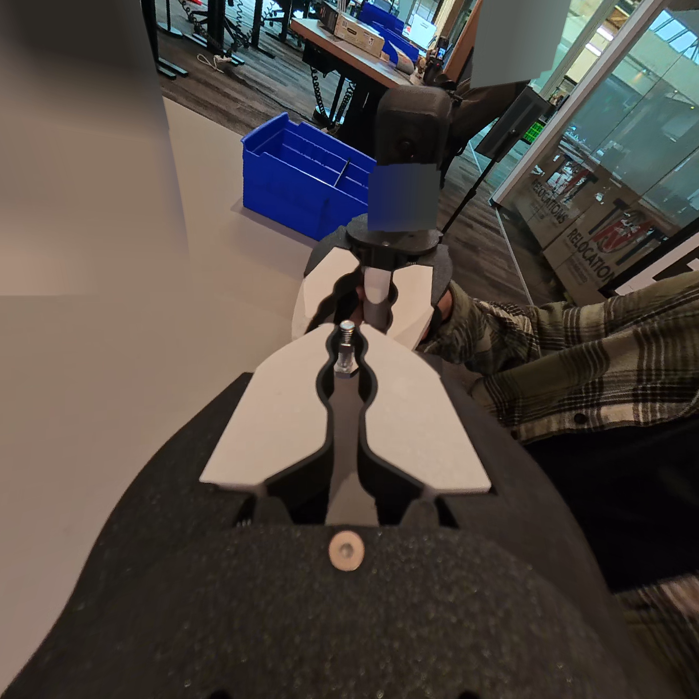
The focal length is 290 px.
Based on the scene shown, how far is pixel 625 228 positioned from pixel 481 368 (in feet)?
9.817

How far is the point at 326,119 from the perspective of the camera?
111.03 inches

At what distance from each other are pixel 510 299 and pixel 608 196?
136.1 cm

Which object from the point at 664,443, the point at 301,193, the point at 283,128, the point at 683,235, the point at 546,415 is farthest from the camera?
the point at 683,235

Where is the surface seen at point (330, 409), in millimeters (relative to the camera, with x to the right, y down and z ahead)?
(-6, 18, 86)

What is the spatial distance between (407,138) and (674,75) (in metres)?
4.169

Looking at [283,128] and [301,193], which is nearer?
[301,193]

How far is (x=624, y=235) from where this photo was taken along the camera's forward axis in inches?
92.66

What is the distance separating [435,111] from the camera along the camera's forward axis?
0.547 ft

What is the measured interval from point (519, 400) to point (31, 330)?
0.551m

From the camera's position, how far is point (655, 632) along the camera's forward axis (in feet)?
0.719

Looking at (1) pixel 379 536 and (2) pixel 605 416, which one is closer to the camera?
(1) pixel 379 536

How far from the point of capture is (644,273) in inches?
27.99

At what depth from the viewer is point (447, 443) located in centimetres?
7.3

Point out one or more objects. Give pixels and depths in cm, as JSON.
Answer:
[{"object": "grey table", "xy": [113, 378], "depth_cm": 27.0}, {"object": "blue divided bin", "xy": [302, 189], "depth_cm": 45.6}, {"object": "silver bolt", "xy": [346, 353], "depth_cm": 14.0}]

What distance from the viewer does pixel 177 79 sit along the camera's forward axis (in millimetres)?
2425

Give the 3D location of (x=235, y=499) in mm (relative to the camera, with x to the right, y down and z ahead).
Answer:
(-23, 31, 60)

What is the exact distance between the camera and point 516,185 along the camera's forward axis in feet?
12.182
